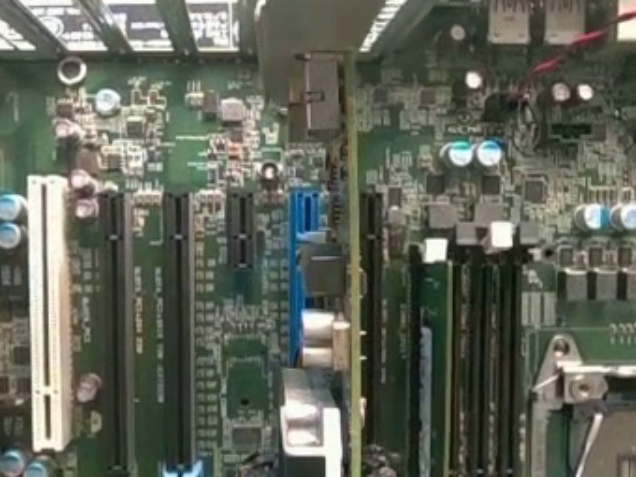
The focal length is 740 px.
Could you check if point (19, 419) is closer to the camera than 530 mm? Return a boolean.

True

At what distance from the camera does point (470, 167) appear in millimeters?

249

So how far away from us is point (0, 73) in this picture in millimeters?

233

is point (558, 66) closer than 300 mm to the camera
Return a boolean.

True

